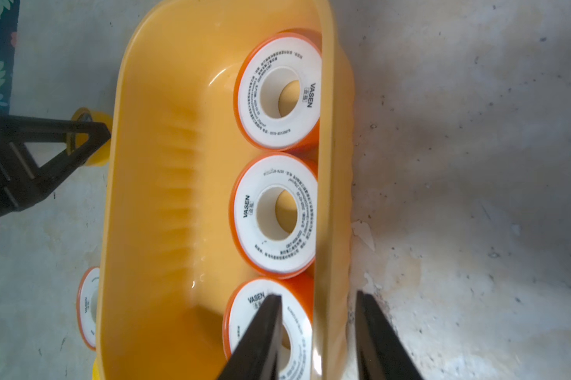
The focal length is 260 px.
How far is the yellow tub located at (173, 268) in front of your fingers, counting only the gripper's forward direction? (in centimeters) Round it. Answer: 8 centimeters
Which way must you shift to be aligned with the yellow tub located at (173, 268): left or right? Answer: left
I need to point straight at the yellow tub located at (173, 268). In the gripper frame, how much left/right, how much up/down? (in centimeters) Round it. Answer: 10 centimeters left / 7 centimeters down
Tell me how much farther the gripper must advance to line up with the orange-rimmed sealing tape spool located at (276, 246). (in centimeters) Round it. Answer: 6 centimeters
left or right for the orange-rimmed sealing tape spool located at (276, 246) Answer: left
